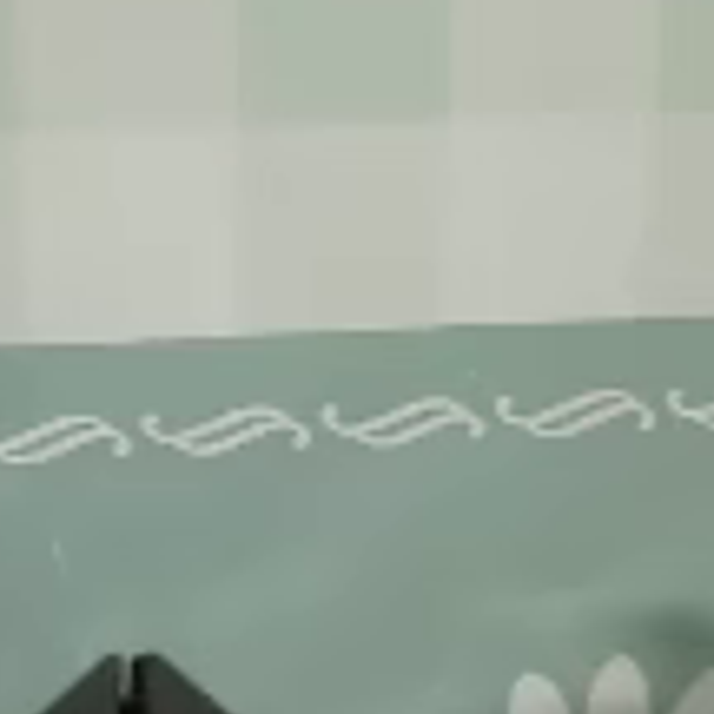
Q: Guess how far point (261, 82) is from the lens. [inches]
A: approximately 11.8 in
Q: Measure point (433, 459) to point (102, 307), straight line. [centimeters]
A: approximately 7.9 cm
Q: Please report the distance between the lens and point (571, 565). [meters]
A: approximately 0.344 m
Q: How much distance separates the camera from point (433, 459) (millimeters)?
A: approximately 330 mm
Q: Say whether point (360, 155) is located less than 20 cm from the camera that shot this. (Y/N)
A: N
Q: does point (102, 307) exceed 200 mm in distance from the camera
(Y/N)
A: Y
